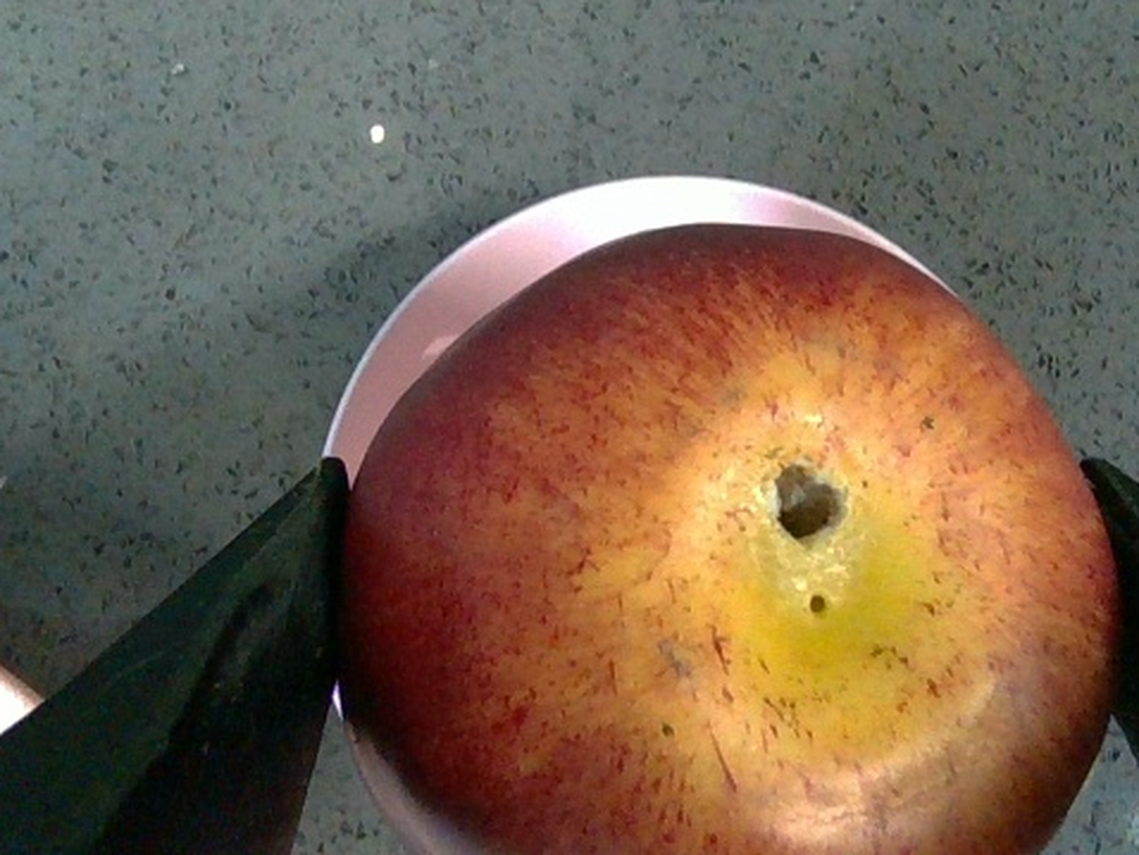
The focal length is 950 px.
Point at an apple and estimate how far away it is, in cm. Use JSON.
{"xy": [727, 558], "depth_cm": 7.4}
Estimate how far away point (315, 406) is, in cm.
18.7
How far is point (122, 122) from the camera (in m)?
0.211
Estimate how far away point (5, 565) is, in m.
0.171
